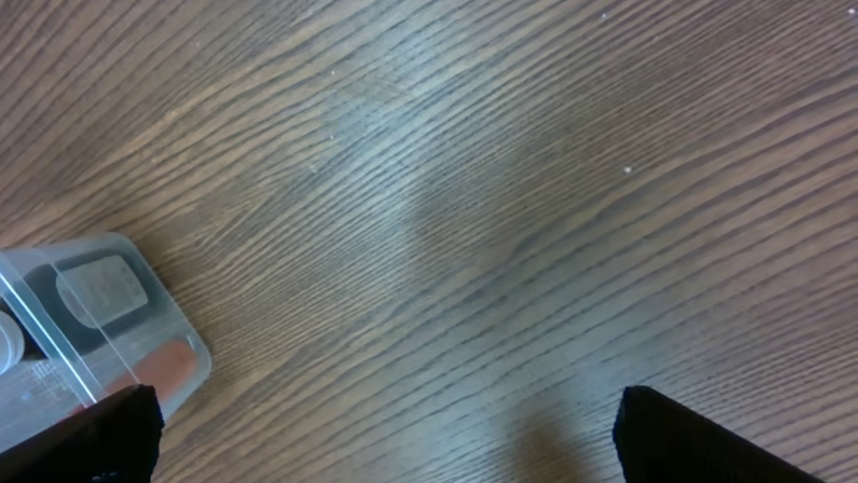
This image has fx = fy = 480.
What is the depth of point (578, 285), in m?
0.265
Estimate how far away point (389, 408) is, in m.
0.300
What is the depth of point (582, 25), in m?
0.239
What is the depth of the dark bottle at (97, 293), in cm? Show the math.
True size ≈ 5.0 cm
Opposite edges: (75, 255), (120, 333)
Apparent size = sqrt((120 - 75)^2 + (333 - 255)^2) = 90 px
Distance = focal length * true size / apparent size = 480 * 5.0 / 90 = 26.7 cm
